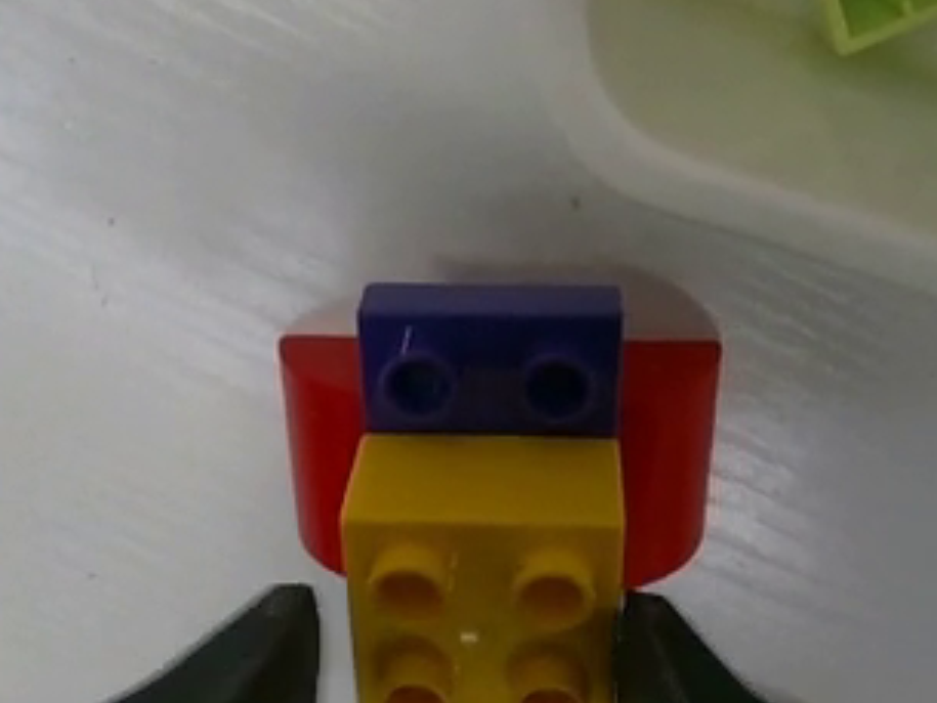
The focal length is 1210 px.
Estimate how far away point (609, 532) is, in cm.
13.2
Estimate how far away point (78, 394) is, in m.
0.180
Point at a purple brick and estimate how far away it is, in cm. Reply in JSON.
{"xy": [465, 357], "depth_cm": 14.2}
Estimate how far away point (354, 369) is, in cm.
16.3
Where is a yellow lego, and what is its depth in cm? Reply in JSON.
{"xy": [483, 541], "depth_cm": 13.3}
